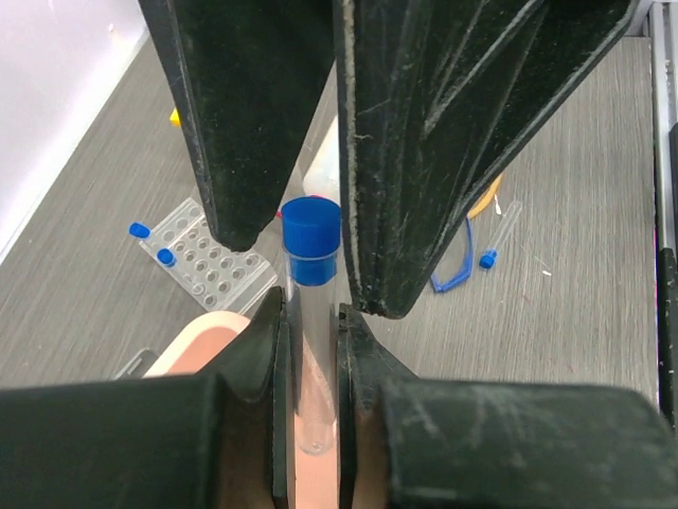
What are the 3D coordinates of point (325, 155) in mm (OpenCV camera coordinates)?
(-15, -105, 487)

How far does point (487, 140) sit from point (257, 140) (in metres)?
0.055

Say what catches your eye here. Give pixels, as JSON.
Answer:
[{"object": "clear blue-capped test tube", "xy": [309, 265]}]

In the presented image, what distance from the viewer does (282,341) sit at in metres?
0.104

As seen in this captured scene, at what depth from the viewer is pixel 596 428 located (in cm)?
3.3

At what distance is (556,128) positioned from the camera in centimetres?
52.8

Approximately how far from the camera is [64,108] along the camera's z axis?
24.31 inches

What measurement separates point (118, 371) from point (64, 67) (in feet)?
1.409

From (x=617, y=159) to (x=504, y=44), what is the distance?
19.84 inches

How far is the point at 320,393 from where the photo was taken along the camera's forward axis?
120 mm

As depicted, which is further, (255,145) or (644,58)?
(644,58)

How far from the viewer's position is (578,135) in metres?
0.520

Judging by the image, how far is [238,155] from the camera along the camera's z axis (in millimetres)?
111

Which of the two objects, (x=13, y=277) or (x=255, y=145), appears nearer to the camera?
(x=255, y=145)

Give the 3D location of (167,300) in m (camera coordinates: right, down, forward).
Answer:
(-0.185, 0.050, 0.488)

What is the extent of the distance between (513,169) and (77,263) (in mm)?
509

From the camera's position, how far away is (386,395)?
0.133 ft
